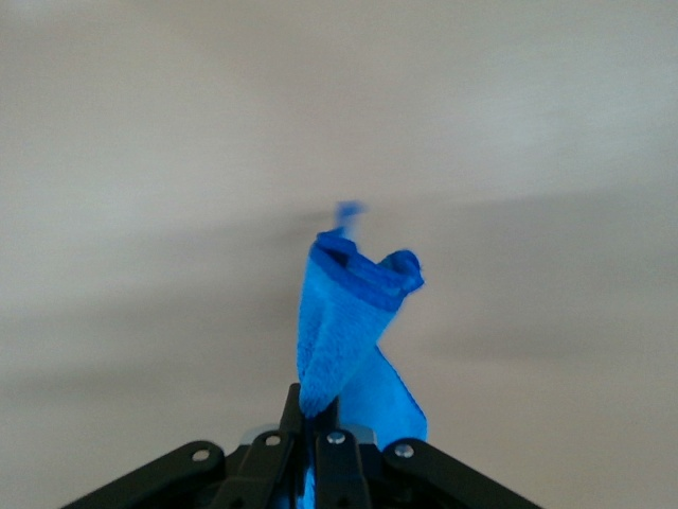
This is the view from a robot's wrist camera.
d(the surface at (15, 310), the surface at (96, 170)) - 21 centimetres.
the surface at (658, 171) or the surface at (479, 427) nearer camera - The surface at (658, 171).
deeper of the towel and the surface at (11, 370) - The surface at (11, 370).
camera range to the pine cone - Not found.
